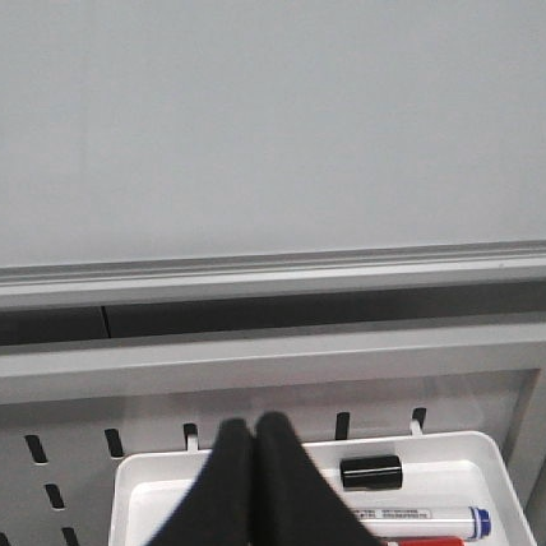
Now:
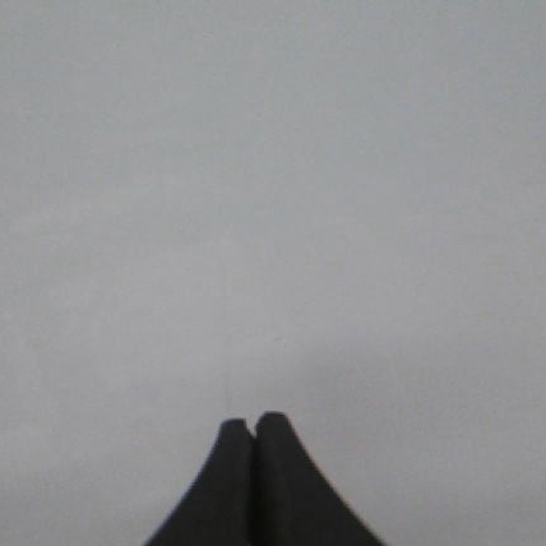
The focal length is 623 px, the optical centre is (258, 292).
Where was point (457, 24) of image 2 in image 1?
out of view
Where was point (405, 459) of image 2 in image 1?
[270, 46]
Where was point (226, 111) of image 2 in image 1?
out of view
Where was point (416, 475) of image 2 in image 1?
[280, 74]
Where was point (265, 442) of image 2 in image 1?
on the gripper
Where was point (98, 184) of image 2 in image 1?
out of view
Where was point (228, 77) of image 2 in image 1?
out of view
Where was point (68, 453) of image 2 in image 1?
out of view
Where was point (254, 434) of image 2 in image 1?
on the gripper
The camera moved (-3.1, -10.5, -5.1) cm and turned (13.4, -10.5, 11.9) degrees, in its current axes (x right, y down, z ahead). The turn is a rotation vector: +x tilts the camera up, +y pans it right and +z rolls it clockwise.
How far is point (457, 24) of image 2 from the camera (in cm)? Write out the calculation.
Same point in image 1: out of view, so can't triangulate
Depth ≈ 22.9 cm
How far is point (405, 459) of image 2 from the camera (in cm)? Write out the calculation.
Same point in image 1: (270, 46)
Lens distortion: small
Corrected for the turn = (270, 46) rotated by (-13.4, 10.5, -11.9) degrees = (347, 191)
Disparity in y = 191 − 459 = -268 px
Pixels from centre = 191 − 292 = -101 px
Depth = (focal length × move down − pixels from centre × move ahead) ÷ disparity = (623 × (-10.5) − (-101) × (-5.1)) ÷ (-268) = (-6541.5 − 515.1) ÷ (-268) = -7056.6 ÷ (-268) = 26.3 cm
